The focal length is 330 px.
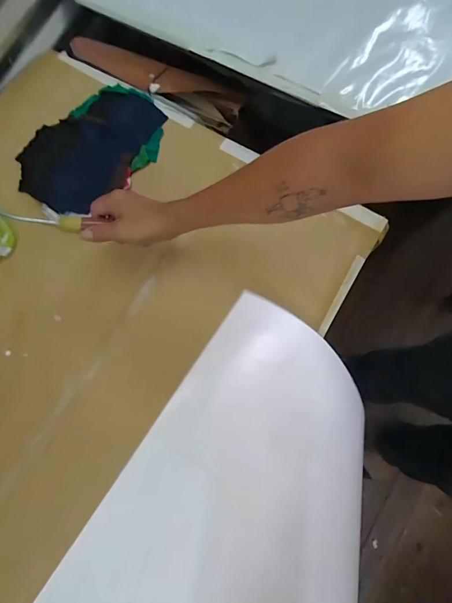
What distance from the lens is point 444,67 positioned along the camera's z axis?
0.569m

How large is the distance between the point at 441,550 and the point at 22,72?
1.647 meters

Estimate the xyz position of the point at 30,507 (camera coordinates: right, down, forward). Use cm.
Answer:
(-24.3, 25.6, 41.3)

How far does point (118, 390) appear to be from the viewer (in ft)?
1.650

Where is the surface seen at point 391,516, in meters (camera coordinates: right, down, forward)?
(0.517, 0.672, 1.041)

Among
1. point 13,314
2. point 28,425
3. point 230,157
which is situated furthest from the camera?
point 230,157

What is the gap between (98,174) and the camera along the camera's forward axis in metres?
0.552

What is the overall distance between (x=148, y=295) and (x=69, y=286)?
12.4cm

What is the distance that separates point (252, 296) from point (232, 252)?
0.083m

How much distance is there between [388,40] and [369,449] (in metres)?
1.070

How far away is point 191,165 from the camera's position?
1.911 feet

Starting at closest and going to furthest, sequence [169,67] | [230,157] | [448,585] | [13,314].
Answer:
[13,314]
[230,157]
[169,67]
[448,585]

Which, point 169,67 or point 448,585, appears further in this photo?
point 448,585

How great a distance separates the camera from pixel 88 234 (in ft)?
1.458

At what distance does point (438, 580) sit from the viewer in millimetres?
1003

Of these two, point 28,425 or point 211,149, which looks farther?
point 211,149

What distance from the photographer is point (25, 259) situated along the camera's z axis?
1.728ft

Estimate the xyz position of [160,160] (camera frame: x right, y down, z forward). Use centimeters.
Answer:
(-11.3, -24.4, 57.6)

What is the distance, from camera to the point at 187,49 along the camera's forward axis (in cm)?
59.4

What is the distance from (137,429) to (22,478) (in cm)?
15.0

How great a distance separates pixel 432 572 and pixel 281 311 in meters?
1.110

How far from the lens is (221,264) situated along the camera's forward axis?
20.39 inches
